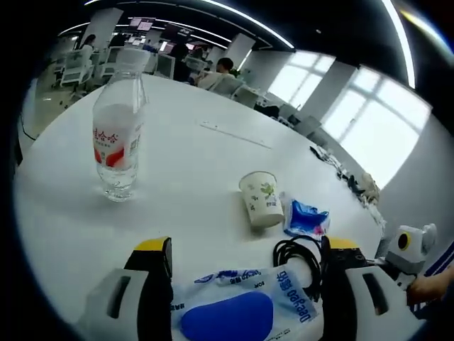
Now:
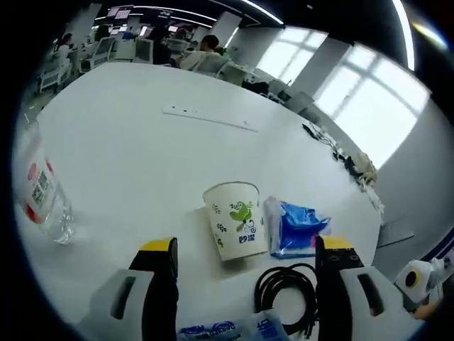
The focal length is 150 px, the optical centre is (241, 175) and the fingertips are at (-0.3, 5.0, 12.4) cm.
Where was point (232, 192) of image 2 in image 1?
[261, 178]
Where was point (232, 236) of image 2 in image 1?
[262, 202]
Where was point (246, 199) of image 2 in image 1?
[270, 182]
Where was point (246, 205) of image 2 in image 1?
[270, 185]
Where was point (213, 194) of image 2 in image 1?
[248, 178]
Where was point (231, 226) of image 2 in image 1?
[261, 196]
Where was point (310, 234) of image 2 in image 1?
[313, 224]
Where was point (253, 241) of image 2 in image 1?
[275, 206]
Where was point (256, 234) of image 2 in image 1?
[277, 202]
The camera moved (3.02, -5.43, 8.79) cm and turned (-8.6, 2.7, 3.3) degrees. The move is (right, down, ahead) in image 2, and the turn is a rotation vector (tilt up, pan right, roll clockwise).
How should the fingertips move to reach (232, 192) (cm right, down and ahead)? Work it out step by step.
Match in image 1: (261, 178)
Lens distortion: small
Corrected for the turn = (261, 178) rotated by (8.6, -2.7, -3.3) degrees = (253, 154)
Disparity in y = 154 - 192 = -38 px
Pixels from centre = 154 - 175 = -21 px
Depth = (focal length * move down - pixels from centre * move ahead) / disparity = (150 * (-5.43) - (-21) * 8.79) / (-38) = (-814.5 - (-184.59)) / (-38) = -629.91 / (-38) = 16.6 cm
Right of the camera = (x - centre x) * depth / focal length = (232 - 241) * 16.6 / 150 = -1.0 cm
Down from the camera = (y - centre y) * depth / focal length = (192 - 175) * 16.6 / 150 = 1.9 cm
From the fingertips = (right, down, depth) - fingertips = (-1.0, 1.9, 16.6) - (-0.3, 5.0, 12.4) = (-0.7, -3.1, 4.2) cm
Would closing now pinch that exact spot? no
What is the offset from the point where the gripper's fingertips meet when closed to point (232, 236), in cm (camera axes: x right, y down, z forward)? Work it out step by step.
Match in image 1: (262, 202)
Lens distortion: small
Corrected for the turn = (262, 202) rotated by (8.6, -2.7, -3.3) degrees = (255, 178)
Disparity in y = 178 - 236 = -58 px
Pixels from centre = 178 - 175 = 3 px
Depth = (focal length * move down - pixels from centre * move ahead) / disparity = (150 * (-5.43) - 3 * 8.79) / (-58) = (-814.5 - 26.37) / (-58) = -840.87 / (-58) = 14.5 cm
Right of the camera ~ -1.0 cm
Down from the camera ~ 6.3 cm
From the fingertips = (right, down, depth) - fingertips = (-1.0, 6.3, 14.5) - (-0.3, 5.0, 12.4) = (-0.7, 1.3, 2.1) cm
Would closing now pinch that exact spot? no
